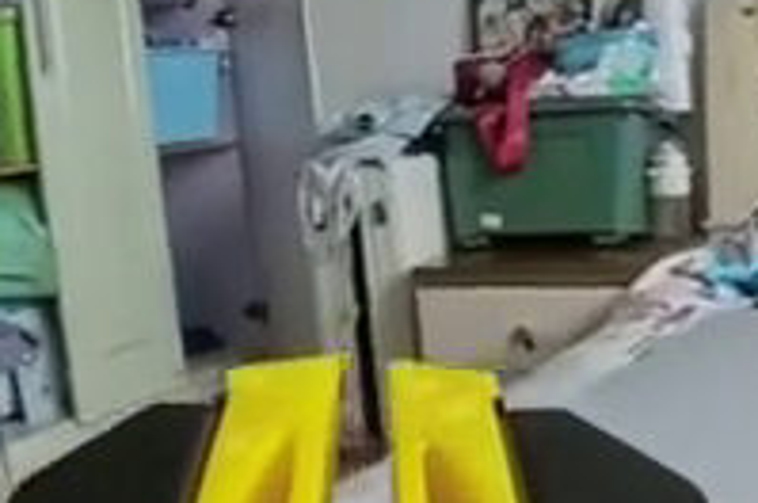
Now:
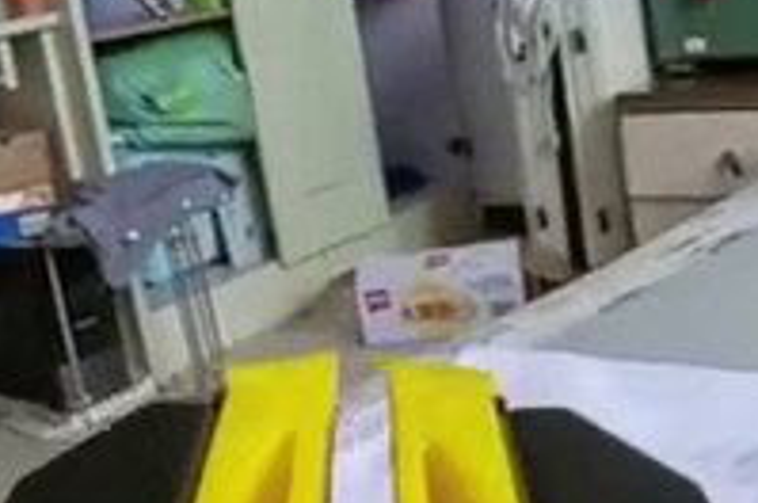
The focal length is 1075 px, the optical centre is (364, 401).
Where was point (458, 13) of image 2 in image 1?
[261, 179]
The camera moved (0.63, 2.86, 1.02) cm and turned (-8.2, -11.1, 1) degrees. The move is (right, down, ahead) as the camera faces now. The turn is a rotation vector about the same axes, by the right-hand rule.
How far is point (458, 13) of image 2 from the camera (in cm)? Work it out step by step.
Match in image 1: (261, 179)
Lens distortion: too large to triangulate
Estimated depth ≈ 307.4 cm
